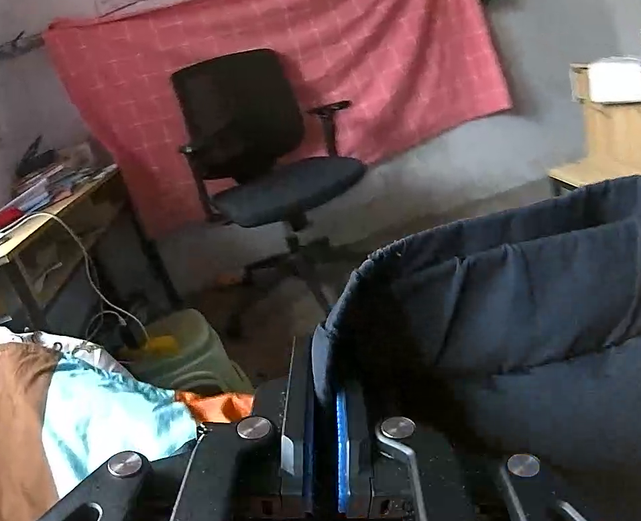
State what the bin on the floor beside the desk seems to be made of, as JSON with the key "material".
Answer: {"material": "plastic"}
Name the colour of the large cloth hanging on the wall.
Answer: Pinkish red
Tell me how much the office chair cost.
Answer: I can't tell the chair's price from the photo.
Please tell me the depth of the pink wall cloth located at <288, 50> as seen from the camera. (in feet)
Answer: 5.0ft
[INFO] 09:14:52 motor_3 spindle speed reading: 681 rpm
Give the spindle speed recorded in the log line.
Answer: 681 rpm
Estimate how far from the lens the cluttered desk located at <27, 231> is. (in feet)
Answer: 2.4ft
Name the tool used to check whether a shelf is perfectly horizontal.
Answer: A spirit level
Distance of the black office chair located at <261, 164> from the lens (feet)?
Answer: 5.2ft
